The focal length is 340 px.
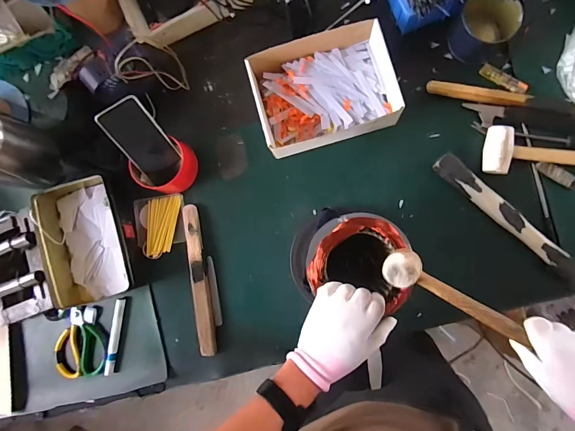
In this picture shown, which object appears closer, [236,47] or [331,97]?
[331,97]

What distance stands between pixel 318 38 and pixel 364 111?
16.1 centimetres

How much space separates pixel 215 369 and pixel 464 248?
0.52 meters

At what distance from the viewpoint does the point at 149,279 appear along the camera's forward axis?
0.68 meters

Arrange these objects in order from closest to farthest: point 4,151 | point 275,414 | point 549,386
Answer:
point 549,386 < point 275,414 < point 4,151

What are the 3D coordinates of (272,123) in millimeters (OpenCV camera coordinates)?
(-27, -176, 651)

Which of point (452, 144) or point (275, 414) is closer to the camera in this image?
point (275, 414)

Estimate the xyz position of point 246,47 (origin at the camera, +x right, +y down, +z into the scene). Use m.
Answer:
(-0.083, -0.350, 0.711)

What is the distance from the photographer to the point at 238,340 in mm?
648

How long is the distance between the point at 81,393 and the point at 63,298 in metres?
0.20

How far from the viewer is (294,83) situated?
631mm

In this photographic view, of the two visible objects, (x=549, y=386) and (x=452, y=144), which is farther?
(x=452, y=144)

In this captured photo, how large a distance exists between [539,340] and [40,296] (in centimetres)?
79.5

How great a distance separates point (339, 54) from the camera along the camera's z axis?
63.3cm

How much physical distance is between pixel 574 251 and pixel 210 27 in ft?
2.67

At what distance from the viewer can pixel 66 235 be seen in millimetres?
687

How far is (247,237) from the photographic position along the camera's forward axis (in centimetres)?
66.7

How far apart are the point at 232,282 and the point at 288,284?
110 millimetres

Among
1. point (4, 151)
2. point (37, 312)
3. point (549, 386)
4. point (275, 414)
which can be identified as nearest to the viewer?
point (549, 386)

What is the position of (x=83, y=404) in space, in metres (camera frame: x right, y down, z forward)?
(-0.396, 0.370, 0.687)

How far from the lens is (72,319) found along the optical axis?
0.68 m

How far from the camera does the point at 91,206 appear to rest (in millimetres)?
674

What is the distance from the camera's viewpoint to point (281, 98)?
0.64m
